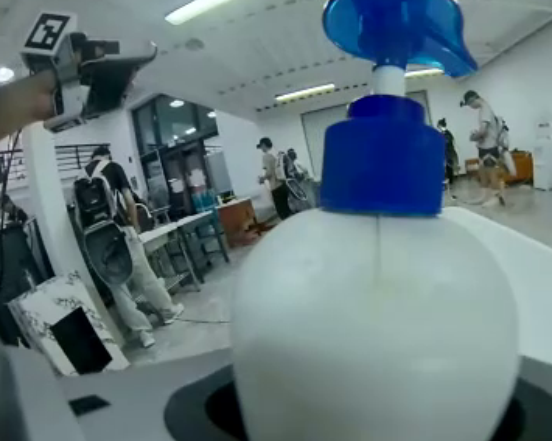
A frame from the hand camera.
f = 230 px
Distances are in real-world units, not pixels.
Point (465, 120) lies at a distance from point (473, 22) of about 2.74m.
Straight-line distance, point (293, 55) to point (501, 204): 3.91m.
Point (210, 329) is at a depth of 1.85m.
